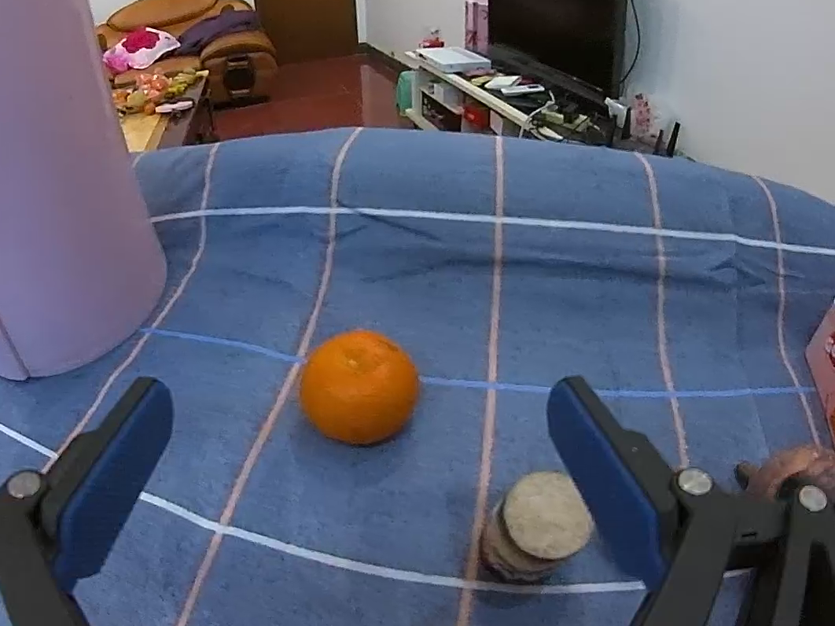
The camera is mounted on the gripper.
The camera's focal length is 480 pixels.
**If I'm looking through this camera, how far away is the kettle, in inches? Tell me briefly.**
The depth at the kettle is 6.6 inches.

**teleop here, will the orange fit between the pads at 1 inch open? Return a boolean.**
False

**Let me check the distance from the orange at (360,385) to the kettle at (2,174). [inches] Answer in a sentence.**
The vector from the orange to the kettle has a length of 6.9 inches.

